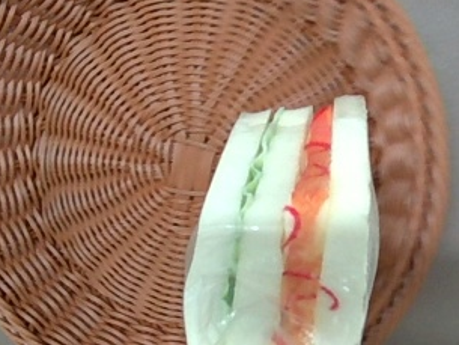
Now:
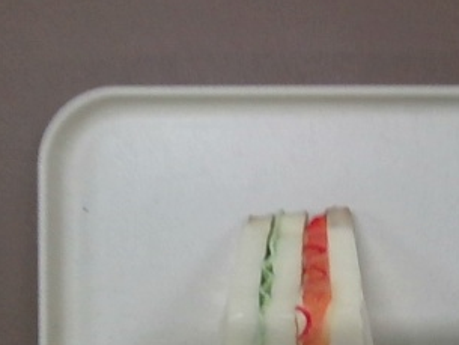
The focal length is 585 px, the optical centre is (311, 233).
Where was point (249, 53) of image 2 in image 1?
out of view
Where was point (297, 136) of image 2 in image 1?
out of view
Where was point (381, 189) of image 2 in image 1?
out of view
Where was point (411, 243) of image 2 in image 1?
out of view
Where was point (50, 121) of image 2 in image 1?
out of view
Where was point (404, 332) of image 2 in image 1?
out of view
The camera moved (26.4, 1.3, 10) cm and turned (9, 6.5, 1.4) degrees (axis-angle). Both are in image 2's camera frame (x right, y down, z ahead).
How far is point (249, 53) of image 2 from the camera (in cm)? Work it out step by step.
In image 1: out of view, so can't triangulate
Estimated depth ≈ 26.5 cm
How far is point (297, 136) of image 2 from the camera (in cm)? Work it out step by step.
In image 1: out of view, so can't triangulate
Estimated depth ≈ 26.3 cm
